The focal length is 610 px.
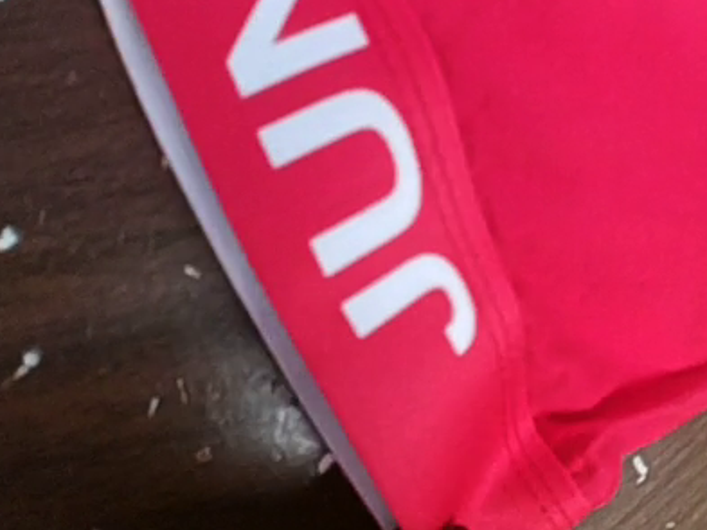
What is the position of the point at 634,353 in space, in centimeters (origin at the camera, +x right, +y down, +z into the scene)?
(5.5, 1.8, 10.9)

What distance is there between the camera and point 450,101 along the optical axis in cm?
8.7

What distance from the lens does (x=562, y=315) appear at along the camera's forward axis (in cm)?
10.0

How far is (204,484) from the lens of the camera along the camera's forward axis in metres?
0.08

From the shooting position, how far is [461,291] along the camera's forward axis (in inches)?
3.51

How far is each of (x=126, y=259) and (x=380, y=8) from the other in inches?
1.94

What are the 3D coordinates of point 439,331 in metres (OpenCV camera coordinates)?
(0.013, 0.010, 0.088)

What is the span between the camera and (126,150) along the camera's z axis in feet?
0.24

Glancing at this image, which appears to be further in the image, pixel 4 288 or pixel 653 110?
pixel 653 110

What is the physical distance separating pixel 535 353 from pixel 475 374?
0.01m

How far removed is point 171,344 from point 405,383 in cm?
3.4

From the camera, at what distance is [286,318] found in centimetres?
8.2

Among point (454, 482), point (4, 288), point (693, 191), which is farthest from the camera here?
point (693, 191)

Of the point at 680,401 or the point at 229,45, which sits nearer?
the point at 229,45

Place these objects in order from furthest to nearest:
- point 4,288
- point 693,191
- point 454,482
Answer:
point 693,191, point 454,482, point 4,288

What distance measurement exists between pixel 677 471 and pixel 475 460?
69mm

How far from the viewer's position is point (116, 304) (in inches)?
2.99

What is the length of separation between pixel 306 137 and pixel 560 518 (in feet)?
0.27

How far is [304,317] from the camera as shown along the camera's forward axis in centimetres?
8.2

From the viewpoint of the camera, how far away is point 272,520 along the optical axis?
8.7 cm

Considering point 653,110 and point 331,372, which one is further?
point 653,110

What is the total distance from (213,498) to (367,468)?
2.4 cm

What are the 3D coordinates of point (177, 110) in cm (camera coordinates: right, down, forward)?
(-2.3, -2.0, 7.6)
